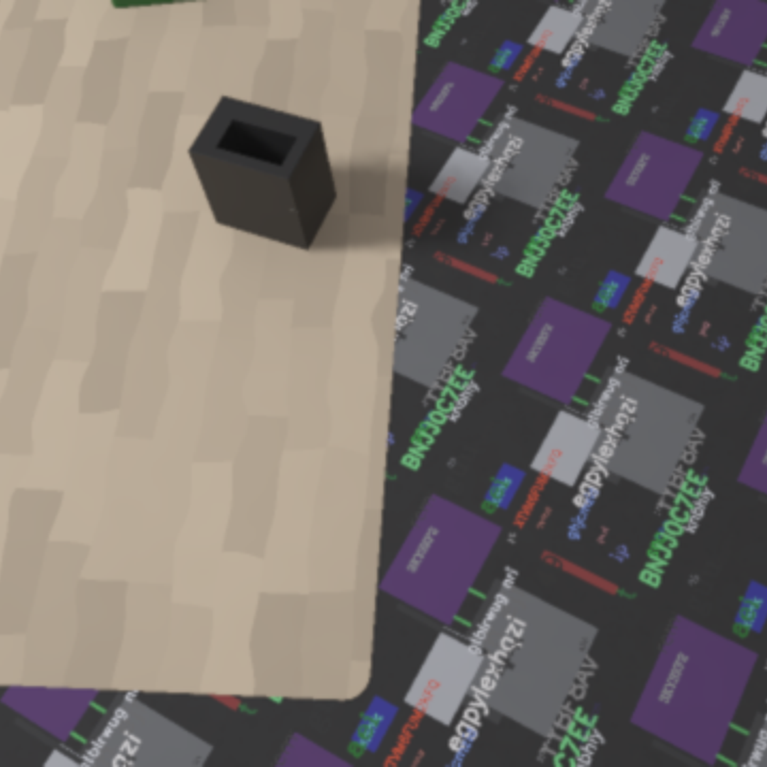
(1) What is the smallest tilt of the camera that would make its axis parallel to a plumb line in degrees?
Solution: 28
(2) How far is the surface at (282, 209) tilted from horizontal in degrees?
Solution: 90
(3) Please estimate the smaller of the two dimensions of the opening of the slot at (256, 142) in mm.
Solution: 24
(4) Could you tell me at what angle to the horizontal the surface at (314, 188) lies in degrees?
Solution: 90
